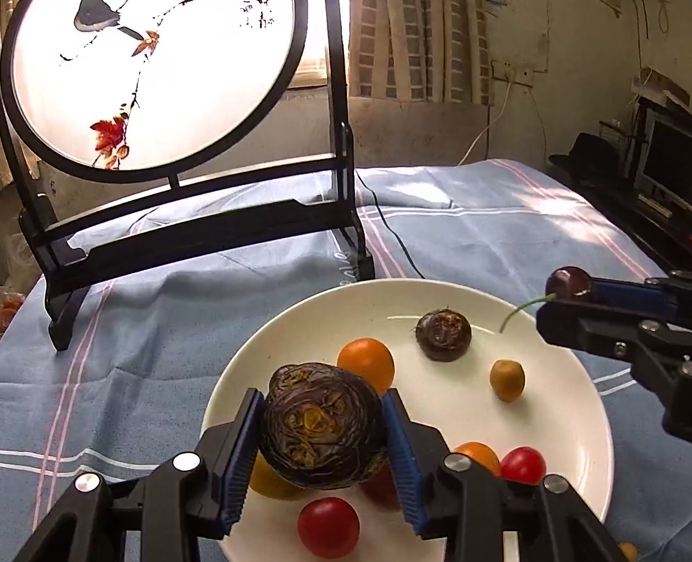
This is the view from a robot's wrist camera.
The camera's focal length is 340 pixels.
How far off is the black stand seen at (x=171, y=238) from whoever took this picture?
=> I'd estimate 0.322 m.
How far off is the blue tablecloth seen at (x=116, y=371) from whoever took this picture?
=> I'd estimate 0.221 m.
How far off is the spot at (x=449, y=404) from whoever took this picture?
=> I'd estimate 0.213 m.
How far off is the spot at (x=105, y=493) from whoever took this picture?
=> I'd estimate 0.053 m.
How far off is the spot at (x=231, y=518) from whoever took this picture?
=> I'd estimate 0.062 m.
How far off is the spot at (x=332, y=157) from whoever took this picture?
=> I'd estimate 0.325 m.
